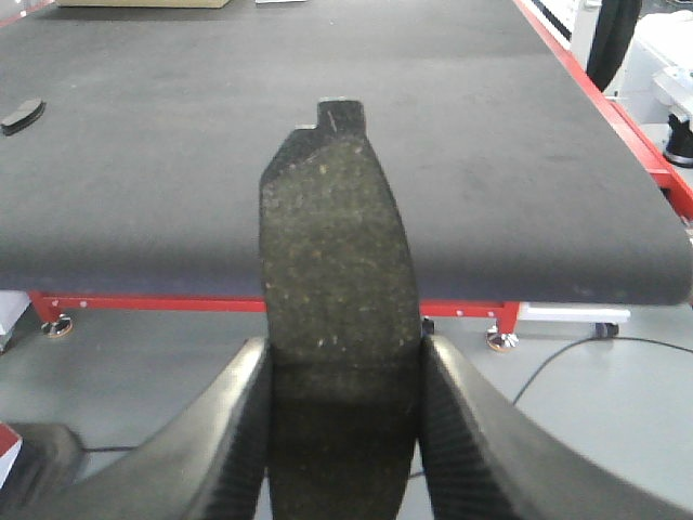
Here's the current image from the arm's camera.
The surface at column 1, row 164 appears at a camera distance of 73 centimetres.
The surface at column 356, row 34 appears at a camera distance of 118 centimetres.
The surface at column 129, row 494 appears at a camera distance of 6 centimetres.
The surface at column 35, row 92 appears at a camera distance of 94 centimetres.
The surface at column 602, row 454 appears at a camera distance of 137 centimetres.
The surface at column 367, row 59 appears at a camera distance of 105 centimetres.
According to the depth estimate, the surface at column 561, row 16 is 116 centimetres from the camera.
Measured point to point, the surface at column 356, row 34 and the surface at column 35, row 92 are 65 centimetres apart.
